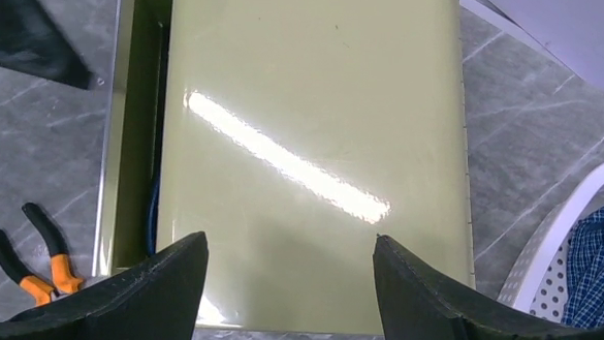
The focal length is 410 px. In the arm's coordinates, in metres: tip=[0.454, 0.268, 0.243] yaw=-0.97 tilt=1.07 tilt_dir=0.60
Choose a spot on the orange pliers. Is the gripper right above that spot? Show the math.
Orange pliers: pixel (62, 271)
Going straight down, the gripper lands at: (291, 249)
Gap right in the picture ≈ -0.209 m
Gap up in the picture ≈ -0.011 m
Picture right, in the arm's axes = (cos(yaw), sin(yaw)) = (cos(-0.97), sin(-0.97)) = (0.565, -0.825)
Picture up, in the arm's axes = (-sin(yaw), cos(yaw)) = (0.825, 0.565)
Move = gap right * picture right + gap up * picture up = -0.209 * (0.565, -0.825) + (-0.011) * (0.825, 0.565) = (-0.127, 0.166) m
Target = tip + move = (0.454, 0.268) + (-0.127, 0.166) = (0.327, 0.434) m
Distance to move = sqrt((-0.127)^2 + 0.166^2) = 0.209 m
Lined up (within 0.02 m)? 0.209 >= 0.02, so no
